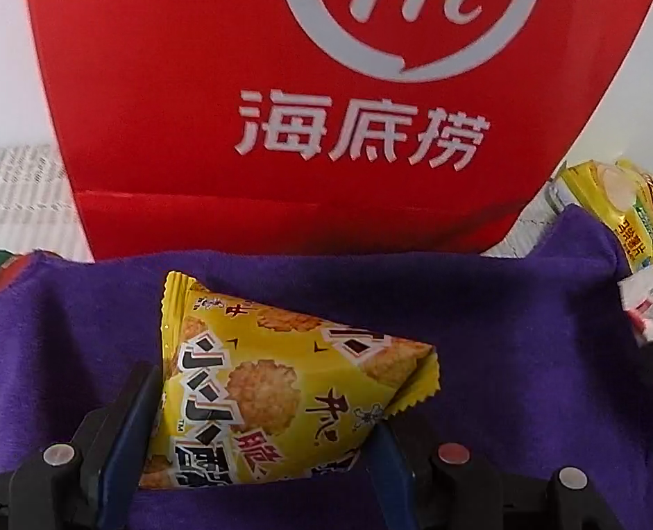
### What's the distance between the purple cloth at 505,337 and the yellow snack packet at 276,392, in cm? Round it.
17 cm

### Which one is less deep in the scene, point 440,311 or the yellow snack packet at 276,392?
the yellow snack packet at 276,392

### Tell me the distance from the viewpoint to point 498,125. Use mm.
153 mm

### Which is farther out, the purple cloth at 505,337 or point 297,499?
the purple cloth at 505,337

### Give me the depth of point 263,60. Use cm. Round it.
12 cm

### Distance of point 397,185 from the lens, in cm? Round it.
17 cm

